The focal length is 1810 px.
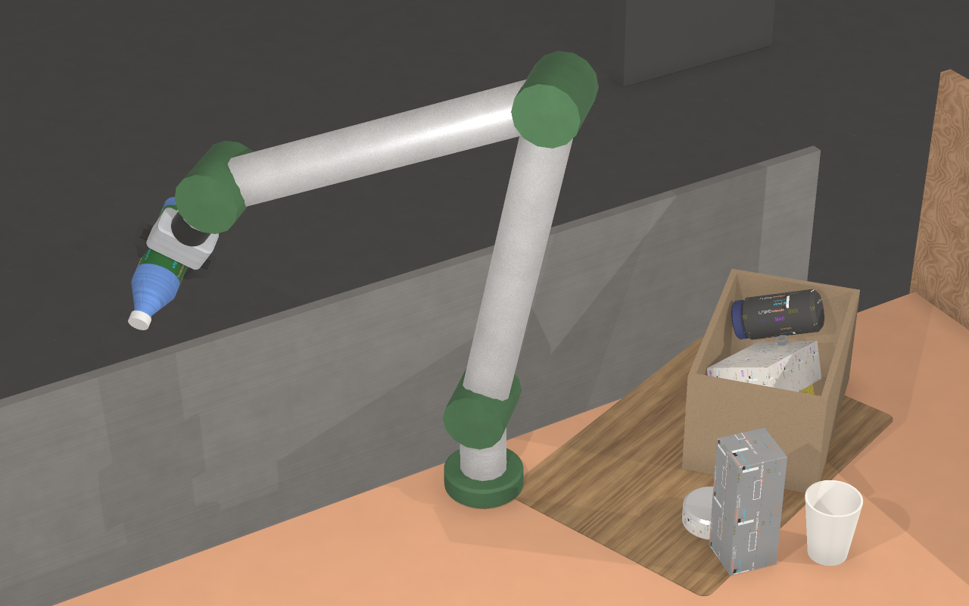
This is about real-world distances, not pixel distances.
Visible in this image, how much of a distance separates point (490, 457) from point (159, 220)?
57.6 cm

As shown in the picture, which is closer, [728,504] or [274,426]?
[728,504]

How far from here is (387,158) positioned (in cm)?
231.6

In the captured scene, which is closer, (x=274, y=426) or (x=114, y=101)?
(x=274, y=426)

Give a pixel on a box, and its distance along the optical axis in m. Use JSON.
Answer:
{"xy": [747, 501], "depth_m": 2.426}

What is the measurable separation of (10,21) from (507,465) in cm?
385.0

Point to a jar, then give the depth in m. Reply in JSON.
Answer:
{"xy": [778, 314], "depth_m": 2.752}

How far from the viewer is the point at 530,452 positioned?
2.728m

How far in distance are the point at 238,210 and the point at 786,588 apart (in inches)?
35.48

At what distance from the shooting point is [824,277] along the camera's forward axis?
15.115 feet

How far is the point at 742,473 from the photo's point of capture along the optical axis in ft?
7.859

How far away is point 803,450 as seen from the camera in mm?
2599

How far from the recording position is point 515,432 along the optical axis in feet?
10.464

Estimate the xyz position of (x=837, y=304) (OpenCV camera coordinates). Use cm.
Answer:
(54.5, 0.2, 279.2)

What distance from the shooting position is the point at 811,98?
543.1 cm

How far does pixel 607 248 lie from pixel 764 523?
75.8cm

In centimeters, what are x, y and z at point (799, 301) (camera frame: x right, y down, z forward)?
(47.7, -0.3, 274.3)

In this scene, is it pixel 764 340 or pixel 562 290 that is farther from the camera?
pixel 562 290

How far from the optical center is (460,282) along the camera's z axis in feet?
9.695
